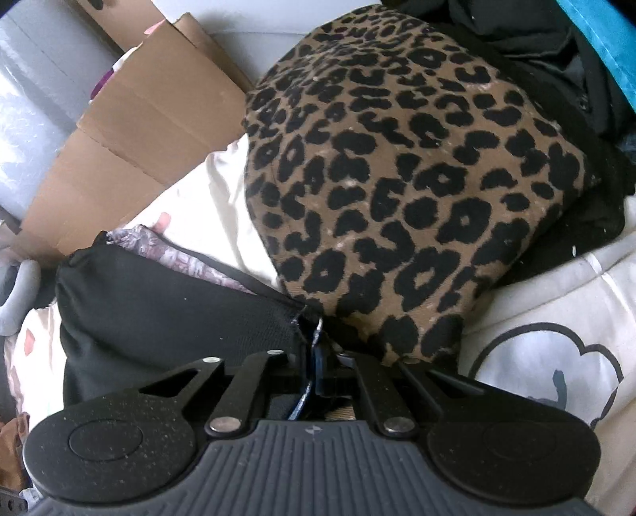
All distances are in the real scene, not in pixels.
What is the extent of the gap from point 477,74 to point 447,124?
0.057 meters

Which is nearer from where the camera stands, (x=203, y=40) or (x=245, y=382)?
(x=245, y=382)

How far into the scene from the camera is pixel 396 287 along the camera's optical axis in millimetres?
139

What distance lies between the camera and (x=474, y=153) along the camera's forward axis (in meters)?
0.127

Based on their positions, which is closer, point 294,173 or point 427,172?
point 427,172

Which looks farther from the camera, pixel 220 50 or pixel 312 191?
pixel 220 50

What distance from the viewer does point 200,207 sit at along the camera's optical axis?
31.3 cm

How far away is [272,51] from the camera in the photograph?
0.911 ft

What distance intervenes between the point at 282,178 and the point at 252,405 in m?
0.134

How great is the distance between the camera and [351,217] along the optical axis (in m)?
0.149

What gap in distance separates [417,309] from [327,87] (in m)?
0.151

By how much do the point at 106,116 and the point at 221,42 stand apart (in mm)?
189

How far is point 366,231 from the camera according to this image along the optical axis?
0.146 metres

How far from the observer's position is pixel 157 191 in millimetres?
448

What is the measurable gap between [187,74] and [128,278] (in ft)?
0.800

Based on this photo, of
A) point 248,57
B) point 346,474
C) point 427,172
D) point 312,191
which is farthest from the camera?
point 248,57

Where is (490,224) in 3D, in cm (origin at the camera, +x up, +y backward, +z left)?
(2.0, -11.5, -7.8)

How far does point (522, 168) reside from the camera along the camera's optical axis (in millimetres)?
112

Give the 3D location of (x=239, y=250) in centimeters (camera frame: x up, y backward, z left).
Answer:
(1.5, -24.6, 6.5)

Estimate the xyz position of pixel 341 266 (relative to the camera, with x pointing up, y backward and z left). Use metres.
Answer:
(0.001, -0.155, -0.013)

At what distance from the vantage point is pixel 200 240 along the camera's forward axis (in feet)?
0.945

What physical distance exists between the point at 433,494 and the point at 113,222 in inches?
26.27

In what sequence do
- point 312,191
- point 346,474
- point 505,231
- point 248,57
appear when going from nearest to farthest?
point 346,474, point 505,231, point 312,191, point 248,57
